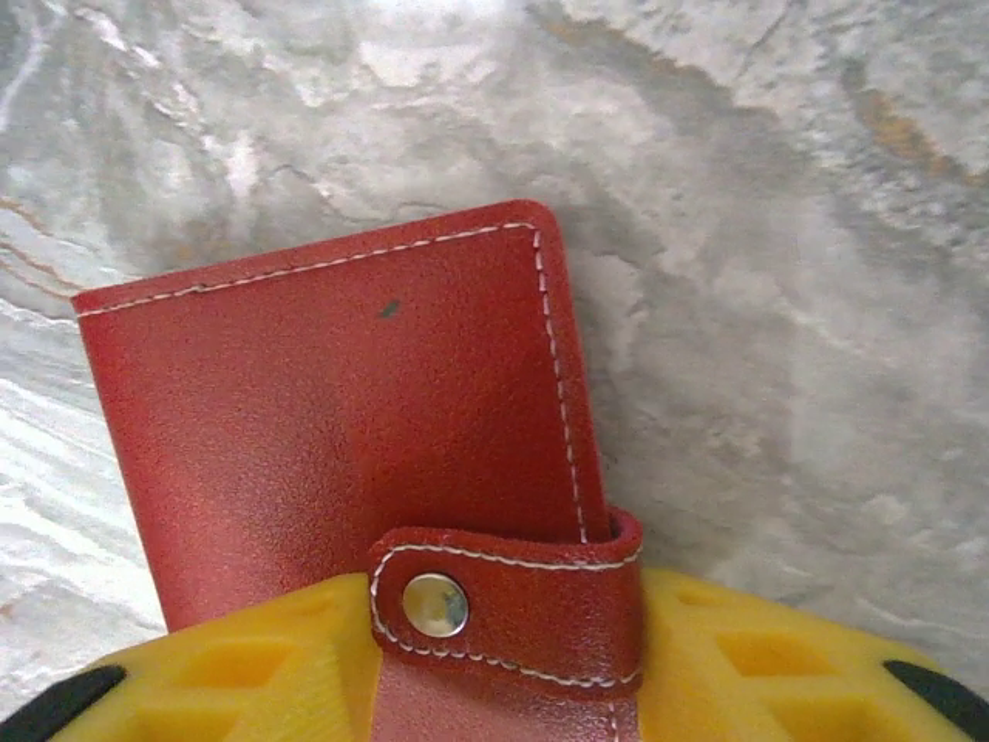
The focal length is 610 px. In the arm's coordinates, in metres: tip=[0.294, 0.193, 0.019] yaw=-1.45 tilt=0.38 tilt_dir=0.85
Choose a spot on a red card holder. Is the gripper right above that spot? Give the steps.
Red card holder: pixel (317, 398)
Where the gripper would land: (503, 600)
Error right in the image ≈ -0.024 m
Error up in the image ≈ 0.033 m
Image right, in the arm's axes = (cos(yaw), sin(yaw)) = (cos(-1.45), sin(-1.45)) = (0.121, -0.993)
Image up, in the arm's axes = (-sin(yaw), cos(yaw)) = (0.993, 0.121)
Move = error right * image right + error up * image up = -0.024 * (0.121, -0.993) + 0.033 * (0.993, 0.121) = (0.030, 0.028) m
Goal = tip + move = (0.294, 0.193) + (0.030, 0.028) = (0.324, 0.221) m
Length of the move = sqrt(0.030^2 + 0.028^2) = 0.041 m
Lined up (within 0.02 m)? 0.041 >= 0.02, so no
